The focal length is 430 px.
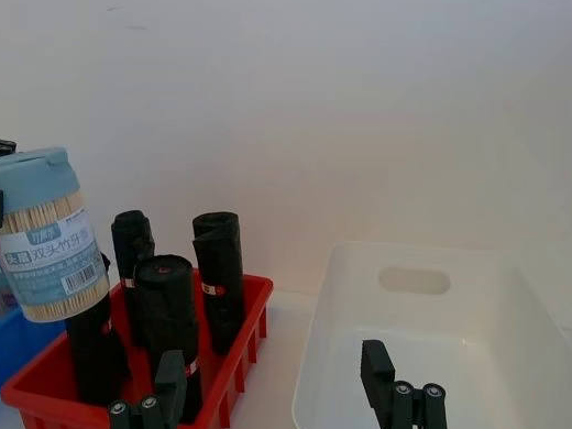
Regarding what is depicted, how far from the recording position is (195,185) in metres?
0.599

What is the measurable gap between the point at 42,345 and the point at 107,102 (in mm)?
326

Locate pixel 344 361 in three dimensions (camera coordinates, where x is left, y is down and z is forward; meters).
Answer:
(-0.065, 0.163, 0.479)

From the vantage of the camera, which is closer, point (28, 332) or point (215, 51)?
point (28, 332)

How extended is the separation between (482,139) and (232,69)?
303 millimetres

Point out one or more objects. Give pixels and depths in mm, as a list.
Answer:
- white box (419, 334): 516 mm

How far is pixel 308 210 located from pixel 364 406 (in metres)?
0.250

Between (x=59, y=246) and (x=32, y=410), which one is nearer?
(x=59, y=246)

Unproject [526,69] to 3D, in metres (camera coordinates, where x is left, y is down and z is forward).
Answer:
(-0.251, -0.151, 0.466)

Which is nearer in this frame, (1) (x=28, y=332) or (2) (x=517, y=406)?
(2) (x=517, y=406)

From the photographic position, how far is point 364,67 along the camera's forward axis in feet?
1.643

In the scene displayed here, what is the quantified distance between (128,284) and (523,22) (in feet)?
1.624

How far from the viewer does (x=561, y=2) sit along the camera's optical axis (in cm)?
44.1

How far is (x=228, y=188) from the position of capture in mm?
589

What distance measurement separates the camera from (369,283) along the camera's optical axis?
51.5cm

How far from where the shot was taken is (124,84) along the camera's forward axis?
571 millimetres

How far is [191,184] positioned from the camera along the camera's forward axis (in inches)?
23.57

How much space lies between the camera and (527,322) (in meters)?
0.411
